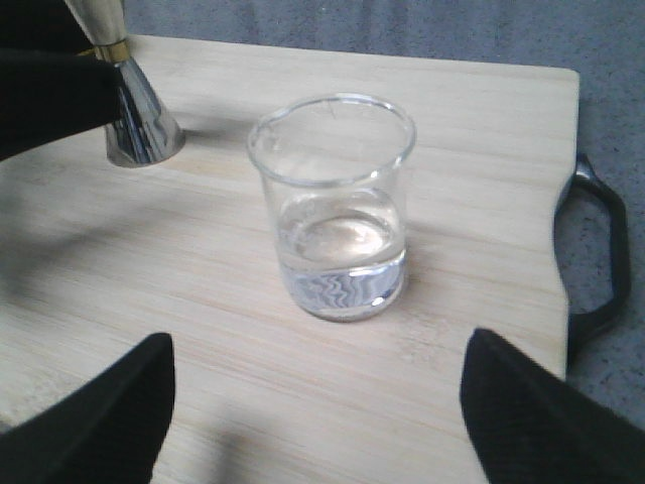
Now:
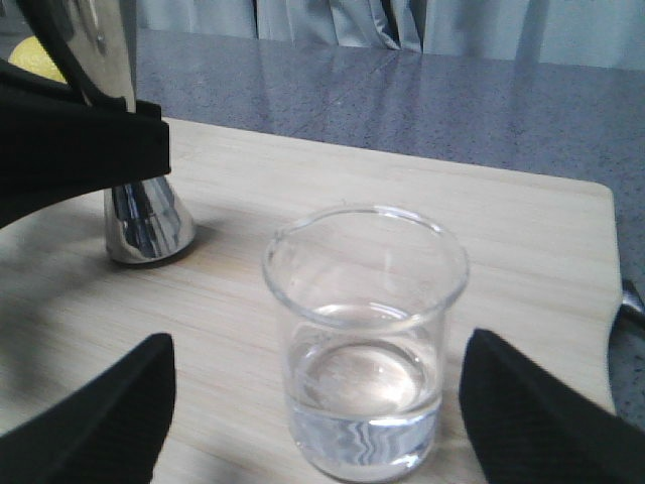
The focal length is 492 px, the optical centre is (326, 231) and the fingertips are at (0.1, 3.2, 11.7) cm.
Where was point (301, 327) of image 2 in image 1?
[289, 205]
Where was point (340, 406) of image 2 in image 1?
[323, 261]
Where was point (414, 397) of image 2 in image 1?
[382, 249]
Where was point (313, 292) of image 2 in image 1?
[293, 172]
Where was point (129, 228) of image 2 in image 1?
[127, 138]
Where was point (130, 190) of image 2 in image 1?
[125, 102]
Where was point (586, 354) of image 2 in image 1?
[535, 215]
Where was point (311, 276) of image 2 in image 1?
[293, 159]
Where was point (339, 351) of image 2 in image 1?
[323, 224]
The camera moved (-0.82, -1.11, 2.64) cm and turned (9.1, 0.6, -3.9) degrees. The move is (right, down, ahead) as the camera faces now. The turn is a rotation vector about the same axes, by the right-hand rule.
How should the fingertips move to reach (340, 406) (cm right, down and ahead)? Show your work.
Same point in image 1: (323, 261)
Lens distortion: small
Corrected for the turn = (323, 261) rotated by (-9.1, -0.6, 3.9) degrees = (313, 340)
Parallax in y = 340 - 406 = -66 px
Pixels from centre = 340 - 231 = 109 px
Depth = (focal length · move down - pixels from centre · move ahead) / parallax = (492 · (-1.11) - 109 · 2.64) / (-66) = (-546.12 - 287.76) / (-66) = -833.88 / (-66) = 12.6 cm
Right of the camera = (x - centre x) · depth / focal length = (340 - 326) · 12.6 / 492 = 0.4 cm
Down from the camera = (y - centre y) · depth / focal length = (406 - 231) · 12.6 / 492 = 4.5 cm
Offset = (right, down, depth) - fingertips = (0.4, 4.5, 12.6) - (0.1, 3.2, 11.7) = (0.3, 1.3, 0.9) cm
Between the fingers? maybe
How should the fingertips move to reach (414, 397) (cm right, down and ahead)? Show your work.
Same point in image 1: (382, 249)
Lens distortion: small
Corrected for the turn = (382, 249) rotated by (-9.1, -0.6, 3.9) degrees = (374, 332)
Parallax in y = 332 - 397 = -65 px
Pixels from centre = 332 - 231 = 101 px
Depth = (focal length · move down - pixels from centre · move ahead) / parallax = (492 · (-1.11) - 101 · 2.64) / (-65) = (-546.12 - 266.64) / (-65) = -812.76 / (-65) = 12.5 cm
Right of the camera = (x - centre x) · depth / focal length = (414 - 326) · 12.5 / 492 = 2.2 cm
Down from the camera = (y - centre y) · depth / focal length = (397 - 231) · 12.5 / 492 = 4.2 cm
Offset = (right, down, depth) - fingertips = (2.2, 4.2, 12.5) - (0.1, 3.2, 11.7) = (2.1, 1.0, 0.8) cm
Between the fingers? maybe
